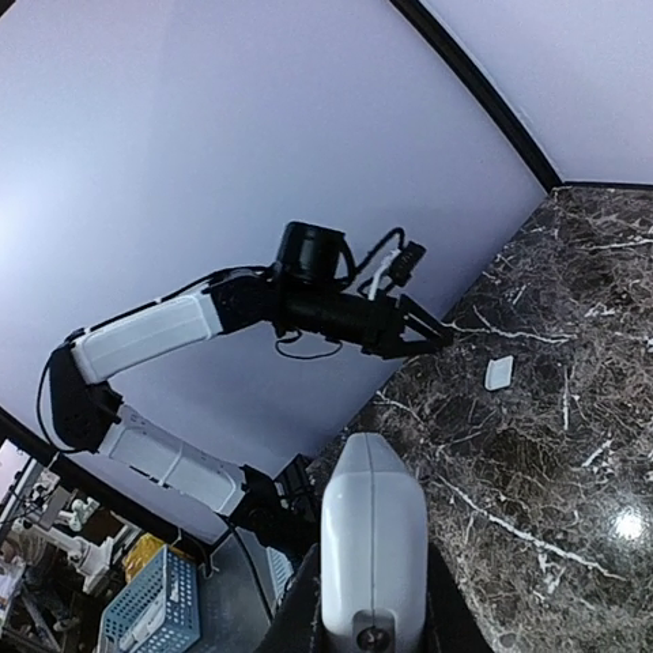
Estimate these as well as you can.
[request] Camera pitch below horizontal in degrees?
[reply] 20 deg
